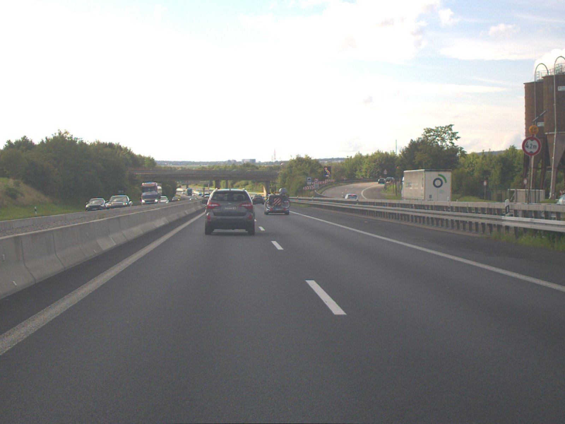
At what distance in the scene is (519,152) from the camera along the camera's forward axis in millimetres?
46468

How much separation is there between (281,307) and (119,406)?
744 centimetres

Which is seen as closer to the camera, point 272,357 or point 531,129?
point 272,357

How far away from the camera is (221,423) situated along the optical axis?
8.07 meters

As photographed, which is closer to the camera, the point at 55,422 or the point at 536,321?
the point at 55,422

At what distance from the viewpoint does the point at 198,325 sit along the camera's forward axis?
46.5 ft

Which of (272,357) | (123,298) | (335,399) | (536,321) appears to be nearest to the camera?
(335,399)

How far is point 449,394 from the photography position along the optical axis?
9218 millimetres

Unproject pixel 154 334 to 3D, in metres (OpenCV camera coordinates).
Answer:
(-1.38, 1.32, 13.04)

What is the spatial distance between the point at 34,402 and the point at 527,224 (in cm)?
3198

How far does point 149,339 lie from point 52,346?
3.66 feet

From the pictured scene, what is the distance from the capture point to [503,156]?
4637 cm

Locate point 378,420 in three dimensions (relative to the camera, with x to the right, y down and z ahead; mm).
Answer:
(653, 1411, 8239)

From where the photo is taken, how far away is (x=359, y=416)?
27.5 feet

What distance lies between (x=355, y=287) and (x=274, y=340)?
275 inches

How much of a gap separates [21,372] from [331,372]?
8.68 ft

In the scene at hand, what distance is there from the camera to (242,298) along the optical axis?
17483mm

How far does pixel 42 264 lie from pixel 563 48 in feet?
65.1

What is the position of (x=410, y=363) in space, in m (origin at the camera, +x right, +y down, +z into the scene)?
(1.16, 1.35, 10.94)

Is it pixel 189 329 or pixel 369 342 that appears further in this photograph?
pixel 189 329

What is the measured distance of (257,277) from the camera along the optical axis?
71.2ft

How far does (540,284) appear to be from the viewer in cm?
2006

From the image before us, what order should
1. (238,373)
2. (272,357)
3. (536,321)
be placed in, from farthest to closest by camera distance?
(536,321) > (272,357) > (238,373)
